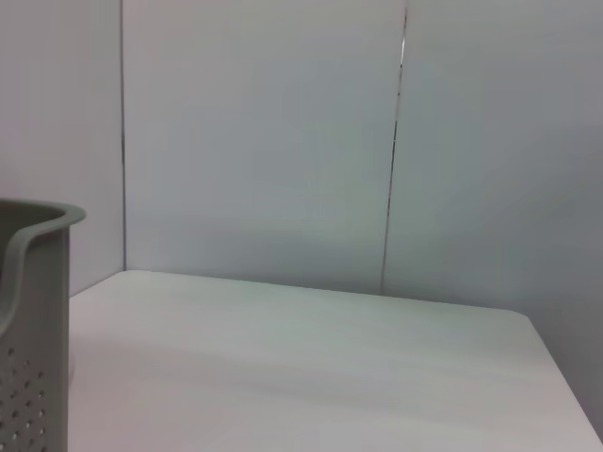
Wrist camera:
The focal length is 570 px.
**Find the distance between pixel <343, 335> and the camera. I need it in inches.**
about 25.5 inches

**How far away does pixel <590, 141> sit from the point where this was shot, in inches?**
about 29.1 inches

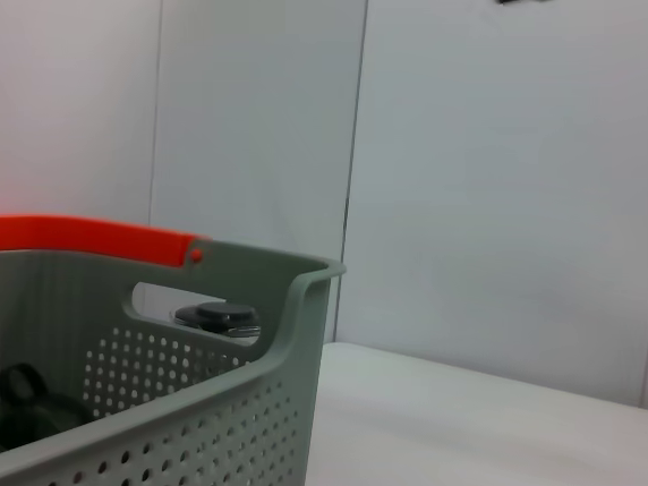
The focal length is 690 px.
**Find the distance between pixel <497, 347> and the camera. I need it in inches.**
about 34.2 inches

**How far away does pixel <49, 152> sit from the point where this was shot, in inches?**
about 19.6 inches

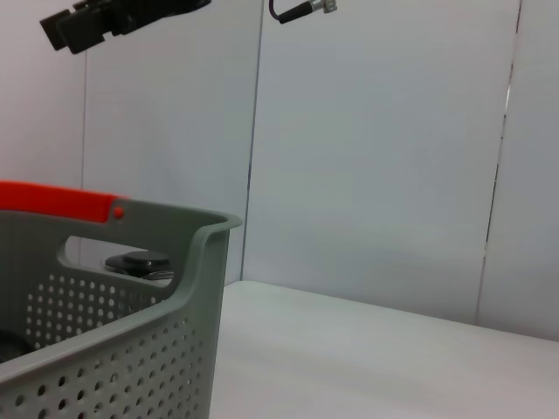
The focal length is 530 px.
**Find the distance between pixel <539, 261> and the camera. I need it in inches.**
about 30.3 inches

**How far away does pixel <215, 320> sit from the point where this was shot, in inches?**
about 13.3 inches

